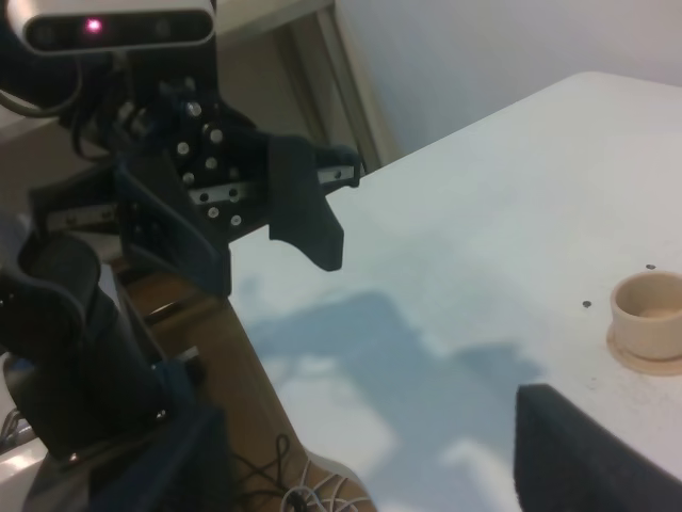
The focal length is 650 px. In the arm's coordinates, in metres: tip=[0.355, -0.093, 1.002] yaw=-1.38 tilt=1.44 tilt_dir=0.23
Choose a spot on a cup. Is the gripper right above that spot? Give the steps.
Cup: at (649, 309)
Going straight down, the gripper lands: below the picture
Offset right in the picture ≈ 0.169 m
Offset up in the picture ≈ 0.288 m
Picture right, in the arm's axes = (cos(yaw), sin(yaw)) = (cos(-1.38), sin(-1.38)) = (0.190, -0.982)
Picture up, in the arm's axes = (-sin(yaw), cos(yaw)) = (0.982, 0.190)
Move = offset right · picture right + offset up · picture up = 0.169 · (0.190, -0.982) + 0.288 · (0.982, 0.190) = (0.315, -0.111) m
Target = tip + move = (0.355, -0.093) + (0.315, -0.111) = (0.670, -0.204) m
Length of the move = √(0.315² + (-0.111)²) = 0.334 m
Lined up (within 0.02 m)? 0.334 ≥ 0.02, so no
